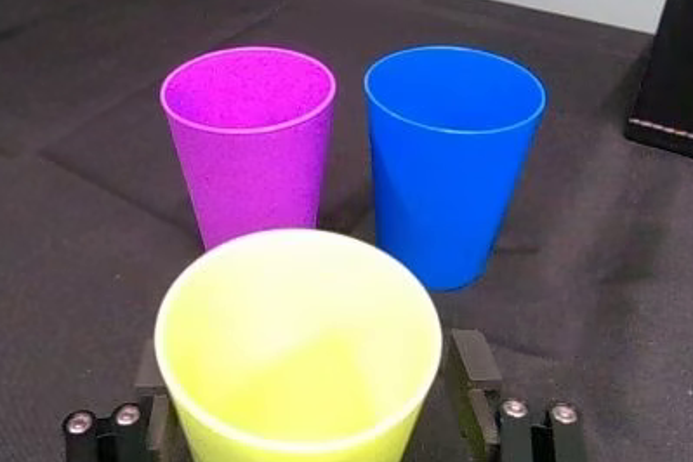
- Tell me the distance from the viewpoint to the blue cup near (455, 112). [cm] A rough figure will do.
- 28cm
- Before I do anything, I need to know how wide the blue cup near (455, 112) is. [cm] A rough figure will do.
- 5cm
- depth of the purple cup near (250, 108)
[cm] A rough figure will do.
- 29cm
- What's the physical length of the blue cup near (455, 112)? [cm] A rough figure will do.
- 9cm
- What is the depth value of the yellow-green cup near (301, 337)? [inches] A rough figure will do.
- 7in
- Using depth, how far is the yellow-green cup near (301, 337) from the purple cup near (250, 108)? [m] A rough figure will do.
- 0.13m
